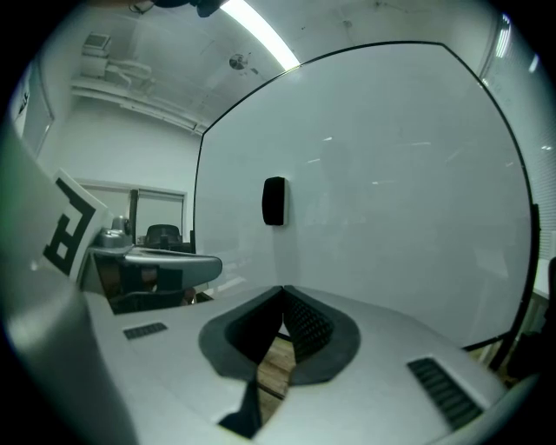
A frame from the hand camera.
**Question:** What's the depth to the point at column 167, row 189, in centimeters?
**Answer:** 161.0 cm

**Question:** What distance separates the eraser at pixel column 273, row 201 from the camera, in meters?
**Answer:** 0.283 m

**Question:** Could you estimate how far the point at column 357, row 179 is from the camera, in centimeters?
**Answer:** 22.5 cm

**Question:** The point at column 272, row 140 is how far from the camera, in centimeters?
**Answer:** 34.0 cm

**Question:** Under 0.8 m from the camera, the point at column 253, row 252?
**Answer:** yes

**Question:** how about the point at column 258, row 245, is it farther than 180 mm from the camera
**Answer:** yes

